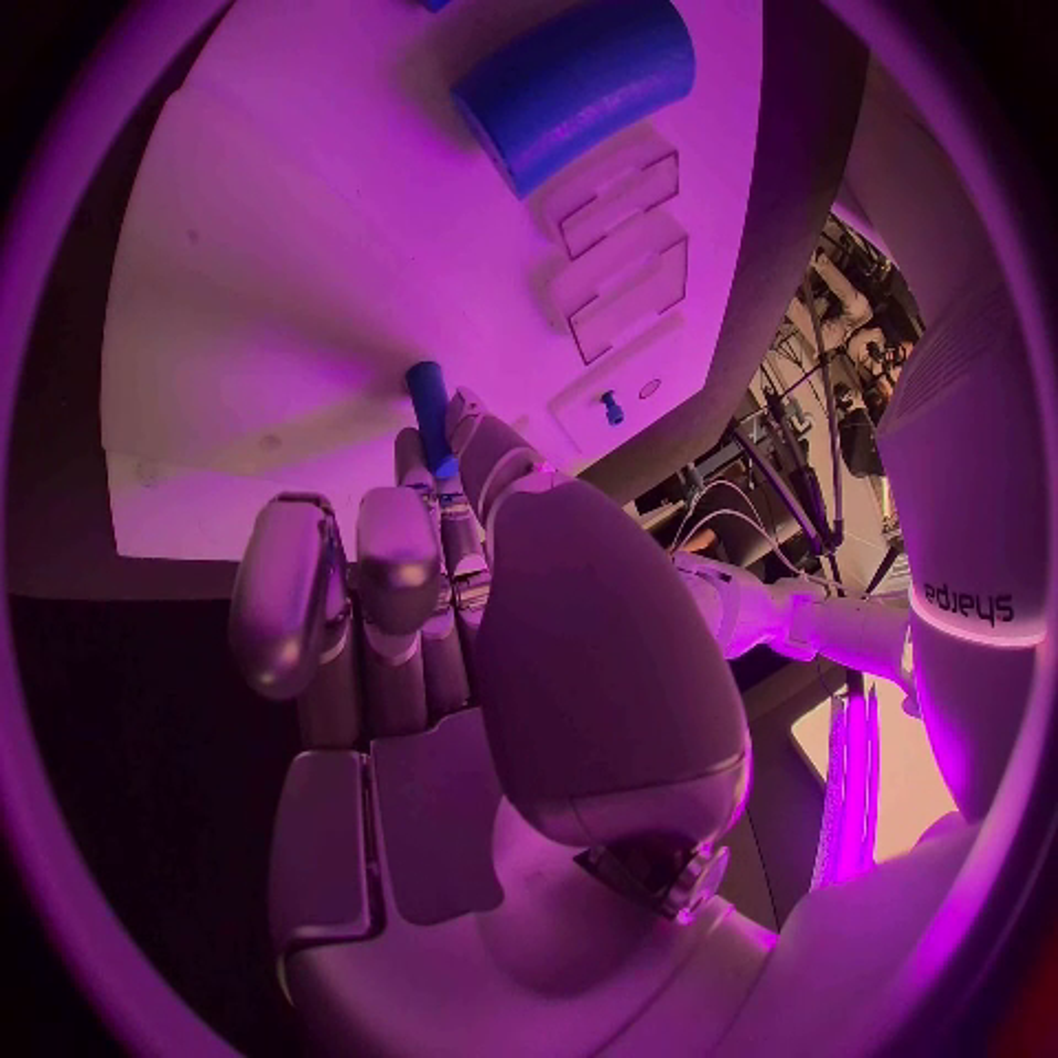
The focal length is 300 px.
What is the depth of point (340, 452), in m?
0.146
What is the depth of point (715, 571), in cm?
32.1
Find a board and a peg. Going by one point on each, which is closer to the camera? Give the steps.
Board: at (287, 287), depth ≈ 6.9 cm
Peg: at (430, 415), depth ≈ 11.8 cm
Comparison: 6.9 < 11.8
Answer: board
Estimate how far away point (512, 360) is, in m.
0.155
